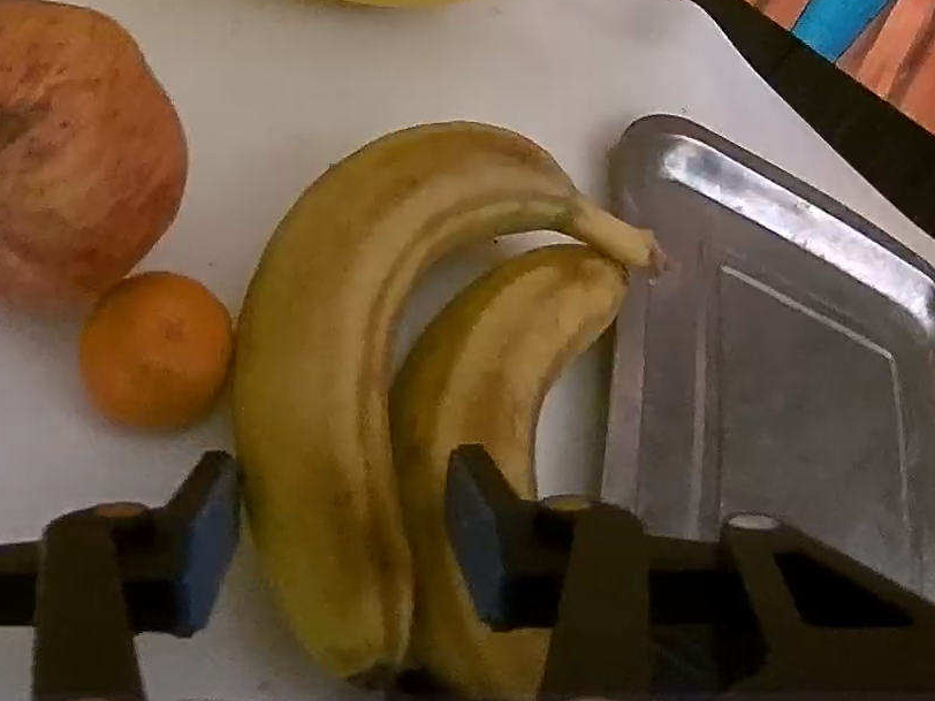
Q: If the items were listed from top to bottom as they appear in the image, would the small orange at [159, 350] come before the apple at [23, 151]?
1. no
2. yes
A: 1
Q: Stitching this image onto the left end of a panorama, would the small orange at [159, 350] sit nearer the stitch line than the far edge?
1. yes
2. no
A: 2
